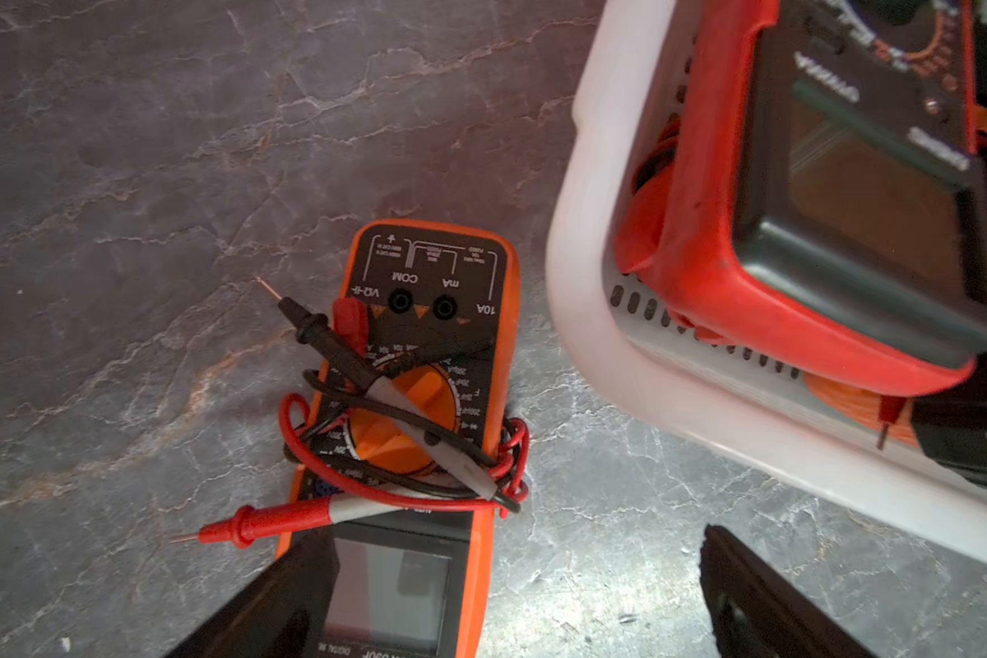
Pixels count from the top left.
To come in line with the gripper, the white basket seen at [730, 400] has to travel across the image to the left.
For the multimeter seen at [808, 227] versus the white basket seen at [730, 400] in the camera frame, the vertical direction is up.
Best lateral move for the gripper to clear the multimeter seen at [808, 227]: left.
